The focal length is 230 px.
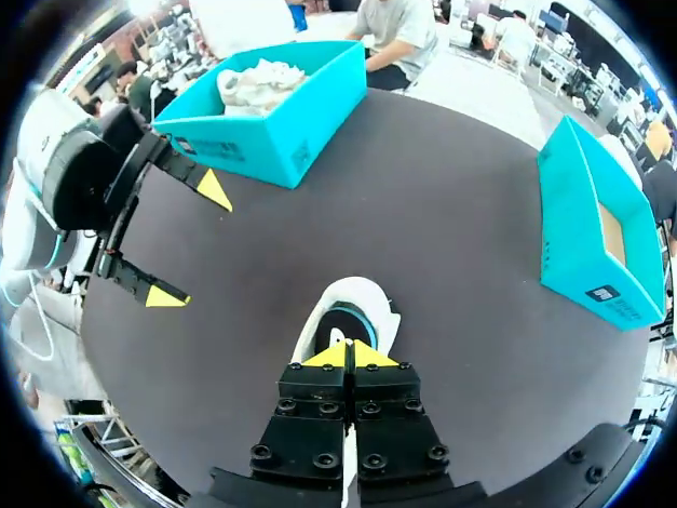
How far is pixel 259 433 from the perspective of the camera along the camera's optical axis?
0.732 ft

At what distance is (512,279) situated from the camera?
0.252 metres

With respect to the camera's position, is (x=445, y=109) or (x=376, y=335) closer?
(x=376, y=335)

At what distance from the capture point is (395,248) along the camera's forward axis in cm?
29.0

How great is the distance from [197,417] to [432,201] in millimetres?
498

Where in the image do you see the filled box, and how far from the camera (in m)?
[305,134], 0.296 m

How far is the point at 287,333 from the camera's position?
26.9 cm

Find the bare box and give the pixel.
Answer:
[595, 224]

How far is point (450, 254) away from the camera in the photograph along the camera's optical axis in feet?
0.909

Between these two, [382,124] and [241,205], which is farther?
[382,124]

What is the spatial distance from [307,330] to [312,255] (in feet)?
0.410

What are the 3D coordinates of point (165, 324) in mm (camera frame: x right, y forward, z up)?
(-300, 294, -118)

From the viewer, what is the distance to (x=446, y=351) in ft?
0.775

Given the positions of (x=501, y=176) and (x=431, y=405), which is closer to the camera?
(x=431, y=405)

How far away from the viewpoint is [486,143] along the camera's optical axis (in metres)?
0.339

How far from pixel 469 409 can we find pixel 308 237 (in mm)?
320

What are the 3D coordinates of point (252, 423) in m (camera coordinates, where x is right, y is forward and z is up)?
(-0.122, 0.230, -0.228)

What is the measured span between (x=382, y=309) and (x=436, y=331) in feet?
0.415

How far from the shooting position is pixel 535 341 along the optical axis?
215mm
